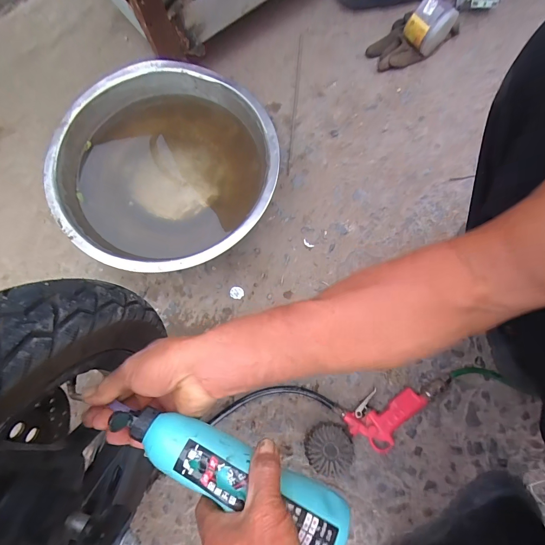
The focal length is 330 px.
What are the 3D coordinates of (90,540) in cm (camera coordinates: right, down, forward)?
(-16.1, 23.7, 29.0)

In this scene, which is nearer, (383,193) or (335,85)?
(383,193)

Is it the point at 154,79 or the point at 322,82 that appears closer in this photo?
the point at 154,79

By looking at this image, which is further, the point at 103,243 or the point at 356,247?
the point at 356,247

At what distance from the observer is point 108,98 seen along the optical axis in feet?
1.920

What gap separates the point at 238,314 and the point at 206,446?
0.305 meters

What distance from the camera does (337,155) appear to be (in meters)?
0.644

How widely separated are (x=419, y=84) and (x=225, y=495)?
0.808 meters

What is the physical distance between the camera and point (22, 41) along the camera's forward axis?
0.713 meters

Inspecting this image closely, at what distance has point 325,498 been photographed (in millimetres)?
285

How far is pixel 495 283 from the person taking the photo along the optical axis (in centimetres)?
25.0

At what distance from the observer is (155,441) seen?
10.93 inches

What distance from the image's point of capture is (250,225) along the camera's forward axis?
0.504 meters

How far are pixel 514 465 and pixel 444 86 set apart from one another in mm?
726

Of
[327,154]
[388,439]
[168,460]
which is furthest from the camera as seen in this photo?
[327,154]

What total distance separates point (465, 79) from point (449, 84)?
0.046 meters

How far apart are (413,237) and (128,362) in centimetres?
50.8

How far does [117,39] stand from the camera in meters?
0.736

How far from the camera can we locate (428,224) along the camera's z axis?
0.600m

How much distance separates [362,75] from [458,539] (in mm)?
824

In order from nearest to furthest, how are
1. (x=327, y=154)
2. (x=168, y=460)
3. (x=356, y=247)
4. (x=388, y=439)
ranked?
(x=168, y=460), (x=388, y=439), (x=356, y=247), (x=327, y=154)

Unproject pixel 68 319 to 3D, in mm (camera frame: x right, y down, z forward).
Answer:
(-159, 36, 255)

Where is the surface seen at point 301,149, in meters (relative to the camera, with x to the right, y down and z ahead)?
(0.057, -0.240, 0.640)
